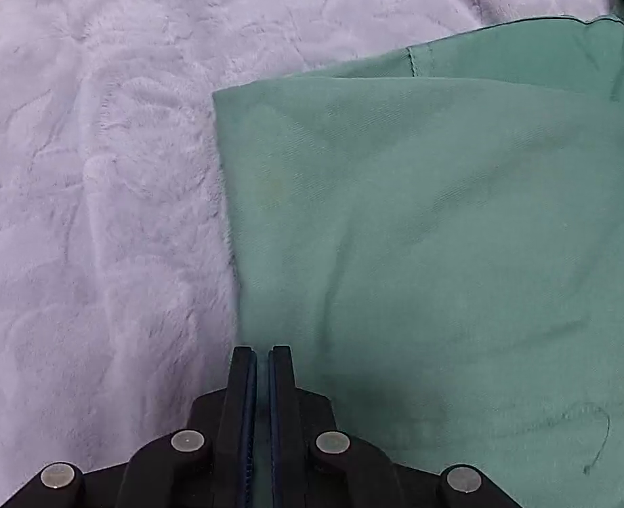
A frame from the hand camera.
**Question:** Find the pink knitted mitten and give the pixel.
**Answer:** The camera can't see the pink knitted mitten from here.

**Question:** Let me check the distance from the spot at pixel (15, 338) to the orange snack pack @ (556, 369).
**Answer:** I don't see the orange snack pack anywhere in the frame.

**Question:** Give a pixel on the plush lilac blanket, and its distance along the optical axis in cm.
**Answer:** (3, 169), 12.7 cm

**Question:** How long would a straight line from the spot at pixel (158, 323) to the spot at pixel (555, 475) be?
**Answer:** 14.1 cm.

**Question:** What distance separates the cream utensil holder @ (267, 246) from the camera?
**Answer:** I'd need a view that shows the cream utensil holder, and this one doesn't.

